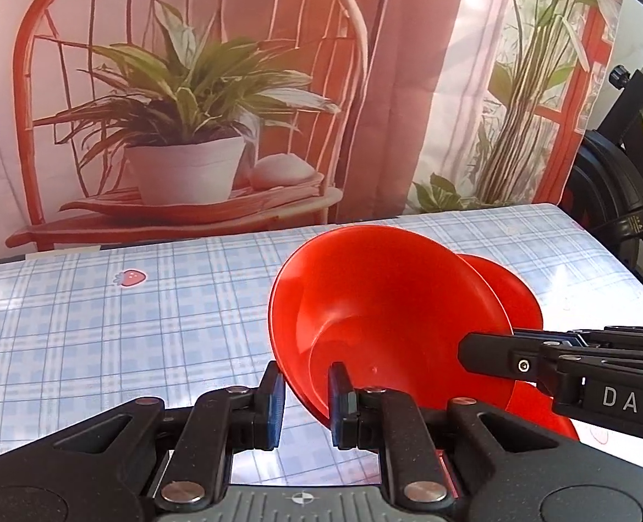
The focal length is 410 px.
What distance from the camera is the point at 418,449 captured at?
7.1 cm

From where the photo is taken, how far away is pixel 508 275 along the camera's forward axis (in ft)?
1.143

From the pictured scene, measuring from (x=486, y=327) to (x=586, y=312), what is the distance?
12.22 inches

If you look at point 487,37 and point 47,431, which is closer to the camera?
point 47,431

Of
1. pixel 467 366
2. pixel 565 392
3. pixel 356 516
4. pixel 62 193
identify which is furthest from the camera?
pixel 62 193

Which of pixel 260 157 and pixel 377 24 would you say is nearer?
pixel 377 24

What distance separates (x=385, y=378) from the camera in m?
0.191

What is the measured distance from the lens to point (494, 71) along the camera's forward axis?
519 mm

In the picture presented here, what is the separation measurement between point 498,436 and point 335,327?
0.119 metres

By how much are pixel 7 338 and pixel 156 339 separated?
0.144m

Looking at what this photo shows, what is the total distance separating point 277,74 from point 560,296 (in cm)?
40.5

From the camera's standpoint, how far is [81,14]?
29.8 cm

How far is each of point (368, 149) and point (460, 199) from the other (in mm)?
212

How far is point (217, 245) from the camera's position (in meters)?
0.414

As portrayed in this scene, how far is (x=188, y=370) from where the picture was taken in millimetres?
292

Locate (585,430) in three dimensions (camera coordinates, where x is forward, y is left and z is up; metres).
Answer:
(0.282, -0.232, -0.145)

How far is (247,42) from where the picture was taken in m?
0.388

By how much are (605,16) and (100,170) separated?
83.0cm

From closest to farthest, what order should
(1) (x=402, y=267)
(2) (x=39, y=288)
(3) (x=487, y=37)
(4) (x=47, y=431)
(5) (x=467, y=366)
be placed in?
1. (5) (x=467, y=366)
2. (1) (x=402, y=267)
3. (4) (x=47, y=431)
4. (2) (x=39, y=288)
5. (3) (x=487, y=37)

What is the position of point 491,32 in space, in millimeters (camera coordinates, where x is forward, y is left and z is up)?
(471, -238, 317)

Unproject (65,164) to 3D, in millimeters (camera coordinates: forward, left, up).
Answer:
(396, 291, 114)

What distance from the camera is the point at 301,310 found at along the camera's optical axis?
17.9 centimetres
